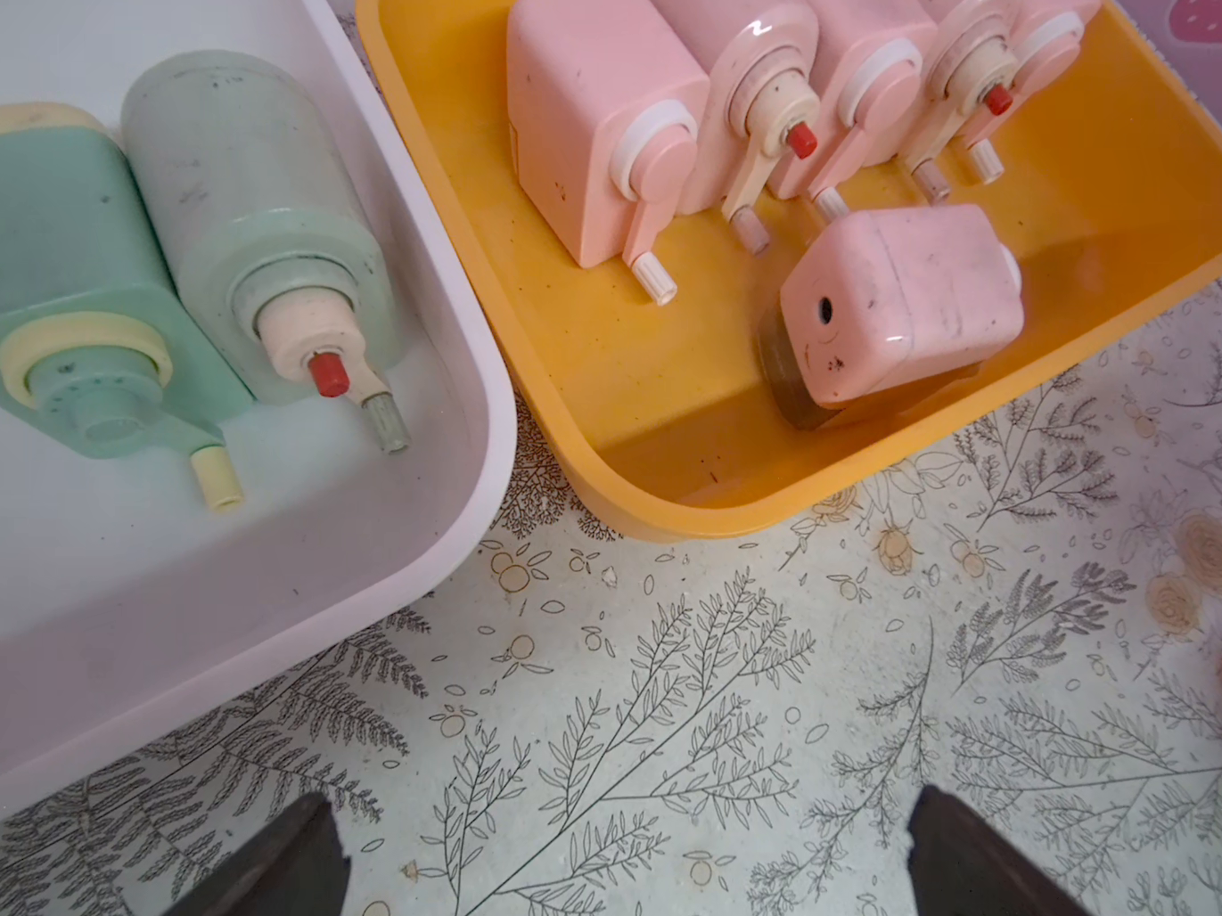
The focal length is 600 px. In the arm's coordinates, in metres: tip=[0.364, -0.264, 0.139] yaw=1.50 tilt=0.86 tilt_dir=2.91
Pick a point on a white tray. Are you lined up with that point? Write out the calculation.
White tray: pixel (35, 608)
Where the gripper would land if it went straight down: (571, 767)
Offset right in the picture ≈ -0.176 m
Offset up in the picture ≈ 0.046 m
Picture right, in the arm's axes = (cos(yaw), sin(yaw)) = (cos(1.50), sin(1.50)) = (0.071, 0.997)
Picture up, in the arm's axes = (-sin(yaw), cos(yaw)) = (-0.997, 0.071)
Move = offset right × picture right + offset up × picture up = -0.176 × (0.071, 0.997) + 0.046 × (-0.997, 0.071) = (-0.058, -0.172) m
Goal = tip + move = (0.364, -0.264) + (-0.058, -0.172) = (0.306, -0.436) m
Distance to move = √((-0.058)² + (-0.172)²) = 0.182 m
Lined up (within 0.02 m)? 0.182 ≥ 0.02, so no
